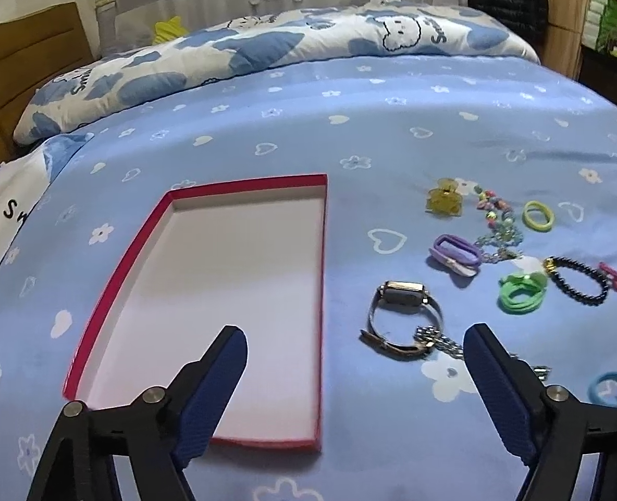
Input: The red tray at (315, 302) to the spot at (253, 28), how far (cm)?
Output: distance from the red tray at (315, 302) to the spot at (253, 28) is roughly 108.7 cm
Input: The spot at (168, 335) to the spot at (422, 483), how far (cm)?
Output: distance from the spot at (168, 335) to the spot at (422, 483) is roughly 22.7 cm
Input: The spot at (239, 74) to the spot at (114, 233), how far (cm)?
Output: distance from the spot at (239, 74) to the spot at (114, 233) is roughly 67.0 cm
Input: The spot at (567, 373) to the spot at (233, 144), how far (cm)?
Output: distance from the spot at (567, 373) to the spot at (233, 144) is roughly 53.8 cm
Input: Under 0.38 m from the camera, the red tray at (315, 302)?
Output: Yes.
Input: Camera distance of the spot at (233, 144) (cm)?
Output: The camera is separated from the spot at (233, 144) by 50.8 cm.
